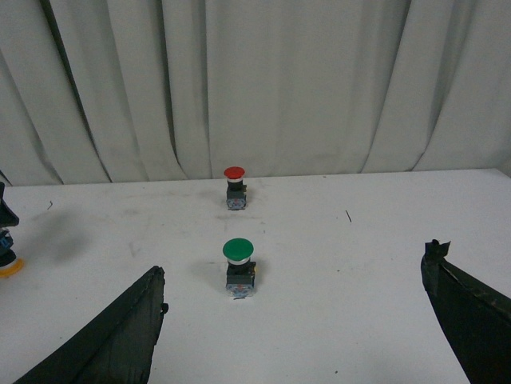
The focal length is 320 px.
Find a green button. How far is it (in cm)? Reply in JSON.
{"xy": [238, 248], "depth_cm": 40.3}
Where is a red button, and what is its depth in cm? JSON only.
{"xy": [235, 172], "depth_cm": 57.9}
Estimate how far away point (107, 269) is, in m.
0.483
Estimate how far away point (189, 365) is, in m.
0.349
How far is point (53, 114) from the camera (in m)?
0.615
